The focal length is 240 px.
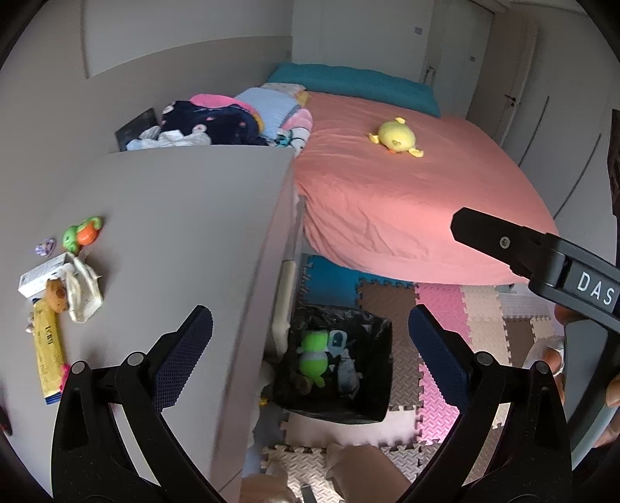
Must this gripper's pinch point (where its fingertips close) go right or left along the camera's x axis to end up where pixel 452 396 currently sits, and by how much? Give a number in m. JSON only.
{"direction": "right", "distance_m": 0.050}

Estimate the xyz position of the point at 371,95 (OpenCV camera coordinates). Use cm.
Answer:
(46.4, -116.6, 152.3)

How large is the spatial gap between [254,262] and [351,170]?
0.707 meters

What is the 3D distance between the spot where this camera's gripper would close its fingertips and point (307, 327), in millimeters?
731

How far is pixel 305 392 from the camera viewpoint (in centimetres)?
69.7

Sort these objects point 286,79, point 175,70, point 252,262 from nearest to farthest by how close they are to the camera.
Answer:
1. point 252,262
2. point 175,70
3. point 286,79

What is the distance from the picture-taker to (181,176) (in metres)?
0.330

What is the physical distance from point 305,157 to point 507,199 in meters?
1.017

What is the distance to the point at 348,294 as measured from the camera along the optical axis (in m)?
1.050

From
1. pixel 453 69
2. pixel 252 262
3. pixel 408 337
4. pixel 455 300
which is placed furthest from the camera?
pixel 453 69

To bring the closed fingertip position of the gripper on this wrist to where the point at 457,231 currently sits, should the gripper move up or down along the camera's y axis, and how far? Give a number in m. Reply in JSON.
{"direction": "up", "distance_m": 0.043}

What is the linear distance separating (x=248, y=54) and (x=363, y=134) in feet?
2.835

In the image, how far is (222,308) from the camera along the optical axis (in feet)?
0.665

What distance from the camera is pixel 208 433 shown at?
0.130 metres

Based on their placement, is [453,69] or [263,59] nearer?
[263,59]

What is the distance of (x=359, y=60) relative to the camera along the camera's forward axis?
2.032 meters

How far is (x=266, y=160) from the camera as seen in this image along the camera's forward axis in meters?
0.360

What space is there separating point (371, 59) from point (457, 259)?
242.8cm

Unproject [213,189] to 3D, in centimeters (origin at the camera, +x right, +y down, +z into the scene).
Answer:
(-13.7, -8.2, 31.0)

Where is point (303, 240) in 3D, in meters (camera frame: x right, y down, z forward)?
(-0.027, -0.029, 0.948)

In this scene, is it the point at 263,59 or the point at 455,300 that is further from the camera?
the point at 263,59

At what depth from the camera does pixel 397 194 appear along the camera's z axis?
795mm

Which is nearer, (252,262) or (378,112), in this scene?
(252,262)

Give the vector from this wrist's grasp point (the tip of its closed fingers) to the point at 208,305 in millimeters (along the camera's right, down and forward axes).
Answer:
(-95, 19, 73)

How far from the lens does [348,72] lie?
4.958 ft

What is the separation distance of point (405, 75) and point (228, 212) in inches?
115.86

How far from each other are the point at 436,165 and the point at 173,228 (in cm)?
109.4
